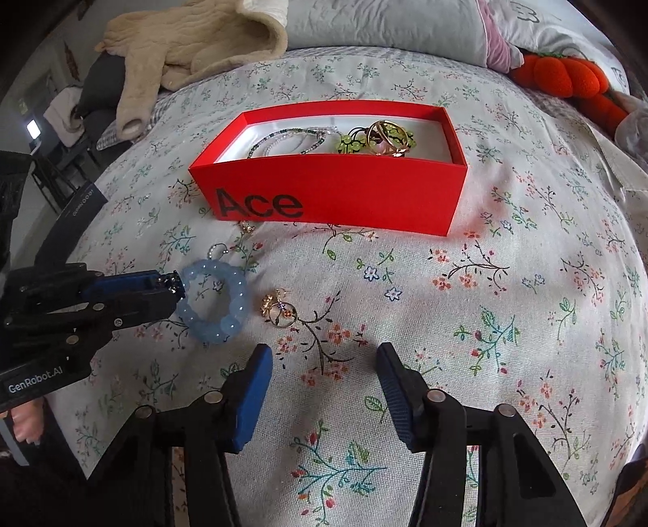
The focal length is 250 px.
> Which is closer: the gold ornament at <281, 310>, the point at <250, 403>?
The point at <250, 403> is closest.
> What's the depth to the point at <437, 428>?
About 6.1 centimetres.
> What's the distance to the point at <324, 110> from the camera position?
It's about 17.1 centimetres away.
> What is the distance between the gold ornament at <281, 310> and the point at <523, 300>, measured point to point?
Somewhere around 15.2 centimetres.
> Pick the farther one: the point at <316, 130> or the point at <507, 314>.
The point at <316, 130>.
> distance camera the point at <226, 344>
13.3 centimetres from the camera.
